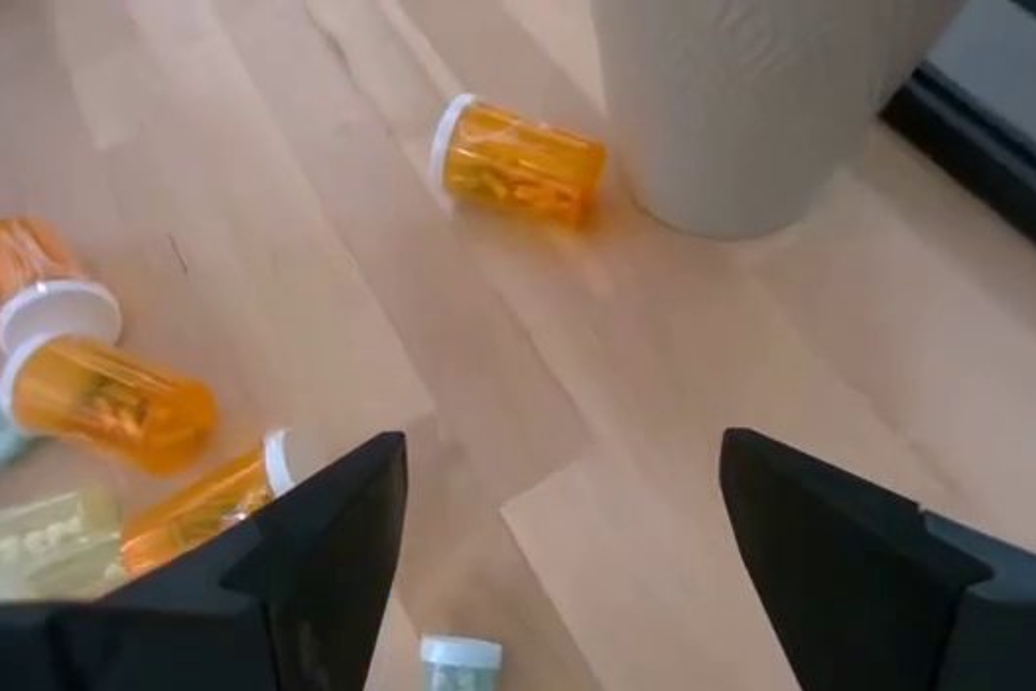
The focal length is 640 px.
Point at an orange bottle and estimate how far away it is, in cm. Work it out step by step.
Position in the image: (77, 392)
Edges: (92, 443), (124, 352)
Size in pixels = √((124 - 92)² + (443 - 352)²) = 96 px
Real size ≈ 3.8 cm
Depth = focal length · real size / size in pixels = 640 · 3.8 / 96 = 25.3 cm
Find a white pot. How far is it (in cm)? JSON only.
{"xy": [751, 81], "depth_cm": 18.8}
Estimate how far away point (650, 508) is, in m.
0.233
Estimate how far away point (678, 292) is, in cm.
26.8
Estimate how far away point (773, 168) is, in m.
0.229
